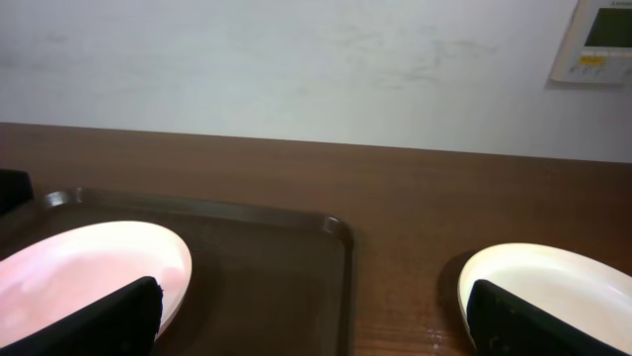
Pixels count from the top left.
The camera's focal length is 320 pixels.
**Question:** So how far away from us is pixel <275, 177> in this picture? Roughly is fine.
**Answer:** 51 centimetres or so.

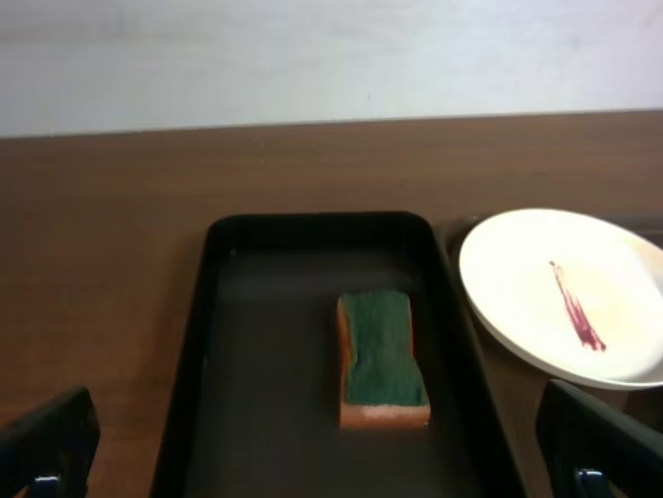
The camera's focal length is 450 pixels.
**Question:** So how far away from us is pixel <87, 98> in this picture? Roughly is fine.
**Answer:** 56 centimetres or so.

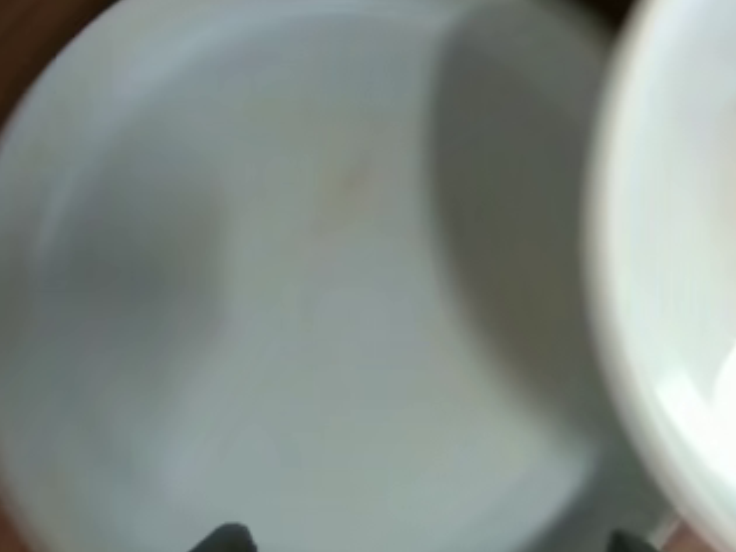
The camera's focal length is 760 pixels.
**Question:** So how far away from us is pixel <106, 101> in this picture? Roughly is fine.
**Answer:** 20 centimetres or so.

